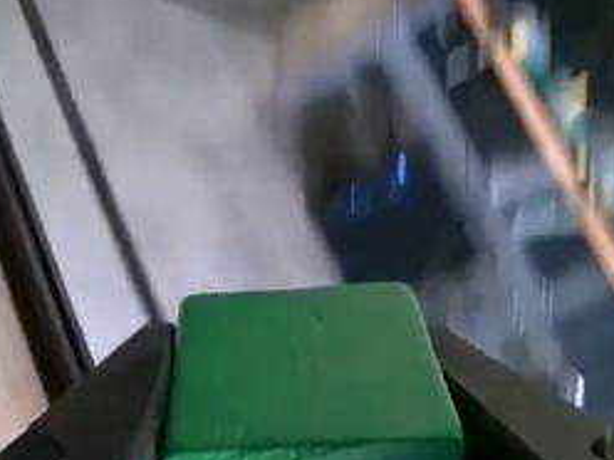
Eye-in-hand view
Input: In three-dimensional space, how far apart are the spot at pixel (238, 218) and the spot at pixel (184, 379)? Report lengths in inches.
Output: 97.4 in
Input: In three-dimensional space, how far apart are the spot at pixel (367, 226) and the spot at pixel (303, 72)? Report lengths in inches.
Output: 29.1 in
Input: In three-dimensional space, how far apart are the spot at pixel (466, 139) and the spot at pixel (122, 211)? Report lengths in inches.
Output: 66.0 in
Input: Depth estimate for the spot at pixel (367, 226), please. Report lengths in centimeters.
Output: 320.9 cm
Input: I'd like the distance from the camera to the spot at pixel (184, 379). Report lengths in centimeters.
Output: 8.6 cm
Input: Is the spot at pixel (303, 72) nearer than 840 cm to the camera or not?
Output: Yes
